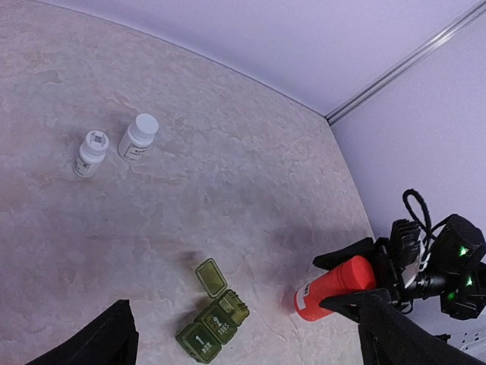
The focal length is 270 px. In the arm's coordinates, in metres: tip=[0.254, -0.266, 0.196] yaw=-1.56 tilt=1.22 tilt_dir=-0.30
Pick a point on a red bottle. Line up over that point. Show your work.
Red bottle: at (353, 275)
Going straight down, the gripper lands at: (120, 331)
Offset right in the picture ≈ 0.208 m
Offset up in the picture ≈ 0.066 m
Picture right, in the arm's axes = (cos(yaw), sin(yaw)) = (cos(-1.56), sin(-1.56)) = (0.011, -1.000)
Picture up, in the arm's axes = (-sin(yaw), cos(yaw)) = (1.000, 0.011)
Move = offset right · picture right + offset up · picture up = 0.208 · (0.011, -1.000) + 0.066 · (1.000, 0.011) = (0.068, -0.207) m
Target = tip + move = (0.254, -0.266) + (0.068, -0.207) = (0.322, -0.473) m
Distance to move = √(0.068² + (-0.207)²) = 0.218 m
Lined up already (within 0.02 m)? 0.218 ≥ 0.02, so no
